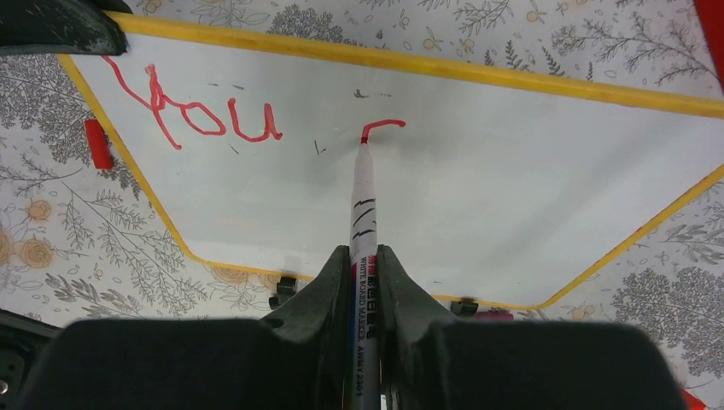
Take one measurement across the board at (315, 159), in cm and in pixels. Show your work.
Actual span ≈ 29.3 cm
Edges: (106, 130), (674, 211)
Span in pixels = sqrt((674 - 106)^2 + (211 - 130)^2) = 574 px
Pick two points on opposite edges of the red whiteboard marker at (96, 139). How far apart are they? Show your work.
Actual span ≈ 4.2 cm
Edges: (90, 119), (105, 168)
Span in pixels = sqrt((105 - 90)^2 + (168 - 119)^2) = 51 px
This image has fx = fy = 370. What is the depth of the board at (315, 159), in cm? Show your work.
Depth = focal length * actual span / span in pixels = 370 * 29.3 / 574 = 18.9 cm
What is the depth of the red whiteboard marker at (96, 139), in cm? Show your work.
Depth = focal length * actual span / span in pixels = 370 * 4.2 / 51 = 30.5 cm
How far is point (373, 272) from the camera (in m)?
0.123
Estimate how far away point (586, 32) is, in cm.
30.5
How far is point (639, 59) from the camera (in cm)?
30.8
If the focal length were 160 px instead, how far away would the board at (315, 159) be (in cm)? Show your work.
Depth = focal length * actual span / span in pixels = 160 * 29.3 / 574 = 8.2 cm
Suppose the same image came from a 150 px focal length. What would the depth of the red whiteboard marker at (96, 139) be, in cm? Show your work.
Depth = focal length * actual span / span in pixels = 150 * 4.2 / 51 = 12.4 cm
